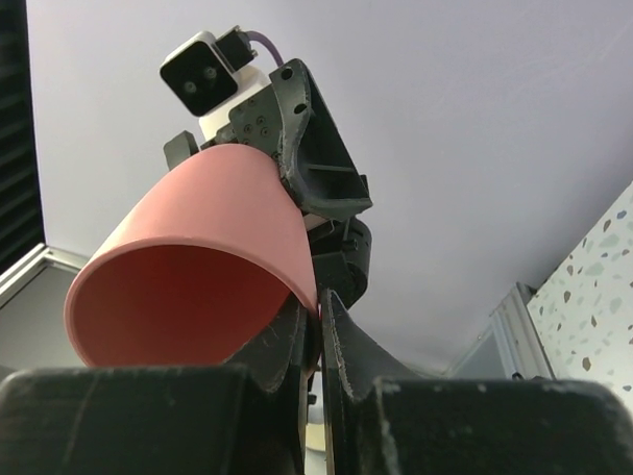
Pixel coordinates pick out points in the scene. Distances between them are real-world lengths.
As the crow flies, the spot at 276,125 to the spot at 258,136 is 0.014 metres.
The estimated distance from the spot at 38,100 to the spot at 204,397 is 0.833 metres.
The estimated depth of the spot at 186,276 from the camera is 0.180 metres.
